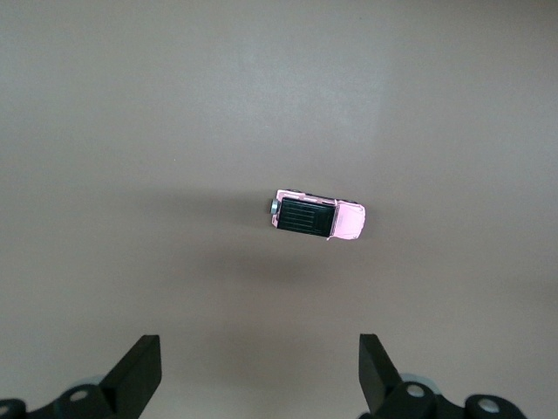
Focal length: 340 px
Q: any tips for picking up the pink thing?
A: grip it gently across its sides
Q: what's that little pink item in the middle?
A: it's a small toy car that looks like a jeep or suv.
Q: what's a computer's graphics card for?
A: it does the work of drawing the images that get shown on the screen.
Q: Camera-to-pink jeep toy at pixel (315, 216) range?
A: ~43.5 centimeters.
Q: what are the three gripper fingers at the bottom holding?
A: there are only two gripper fingers in view, and they aren't holding anything.
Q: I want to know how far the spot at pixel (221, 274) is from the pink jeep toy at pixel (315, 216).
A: ~16.9 centimeters.
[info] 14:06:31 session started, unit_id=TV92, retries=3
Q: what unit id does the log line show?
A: TV92
